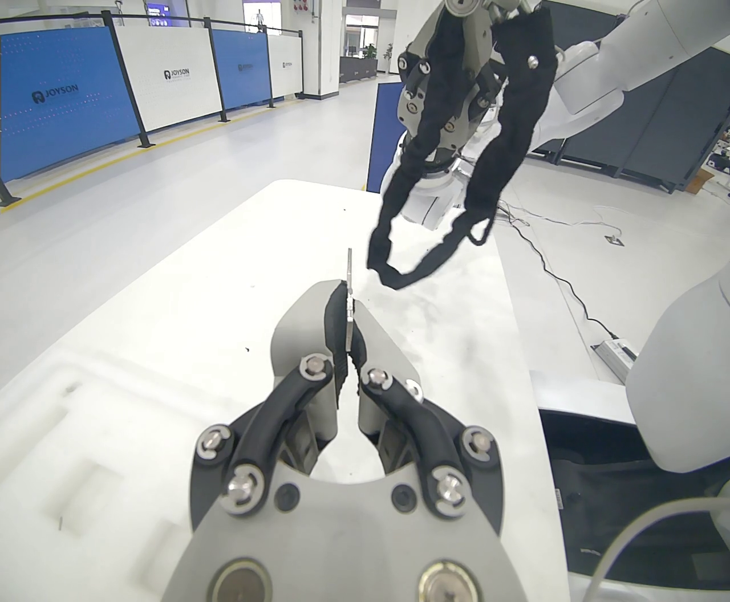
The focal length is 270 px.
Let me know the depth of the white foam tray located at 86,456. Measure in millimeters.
It's roughly 211 millimeters from the lens.

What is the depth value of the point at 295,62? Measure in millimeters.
About 4518 millimeters from the camera.

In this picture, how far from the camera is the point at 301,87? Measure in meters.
It's roughly 4.878 meters from the lens.

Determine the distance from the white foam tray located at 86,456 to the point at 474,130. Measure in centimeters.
That's roughly 44.0 centimeters.

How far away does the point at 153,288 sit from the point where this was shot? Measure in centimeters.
I'd say 41.1 centimeters.

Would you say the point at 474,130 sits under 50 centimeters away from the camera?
yes

